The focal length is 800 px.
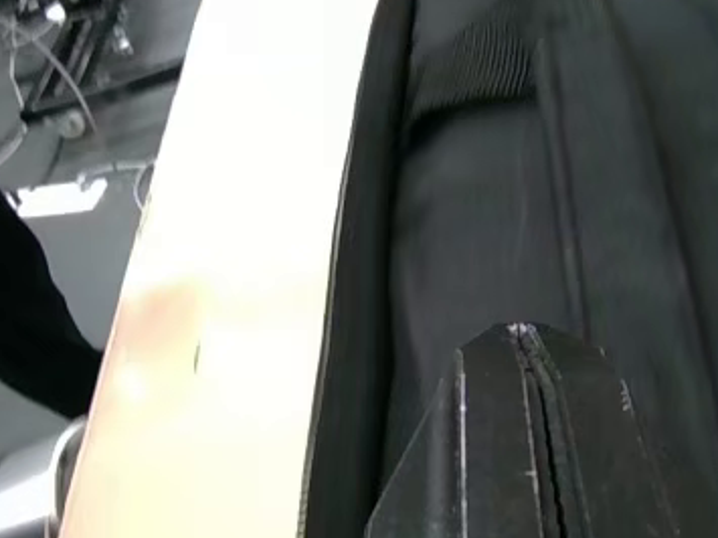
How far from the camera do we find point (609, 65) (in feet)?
0.646

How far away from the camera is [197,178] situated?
12.49 inches

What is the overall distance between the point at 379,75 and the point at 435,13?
0.147ft

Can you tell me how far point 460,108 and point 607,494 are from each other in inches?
6.47

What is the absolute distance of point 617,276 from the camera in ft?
0.486

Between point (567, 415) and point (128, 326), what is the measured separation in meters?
0.235

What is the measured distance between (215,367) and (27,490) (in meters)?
0.170

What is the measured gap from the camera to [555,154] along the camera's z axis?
6.98 inches

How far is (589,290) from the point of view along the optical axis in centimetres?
14.8

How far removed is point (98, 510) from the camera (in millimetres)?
241

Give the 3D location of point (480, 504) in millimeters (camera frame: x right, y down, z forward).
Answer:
(9, 18, 61)

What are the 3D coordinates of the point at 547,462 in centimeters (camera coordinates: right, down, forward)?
(1.6, 1.6, 6.6)

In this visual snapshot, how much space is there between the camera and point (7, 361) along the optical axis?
0.959 metres

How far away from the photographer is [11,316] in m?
0.932

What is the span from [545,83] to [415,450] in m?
0.145

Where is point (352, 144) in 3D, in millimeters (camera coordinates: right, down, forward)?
(-1, -33, 216)

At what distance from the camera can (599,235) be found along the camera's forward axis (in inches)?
6.18

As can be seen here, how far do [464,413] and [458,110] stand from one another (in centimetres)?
15.6
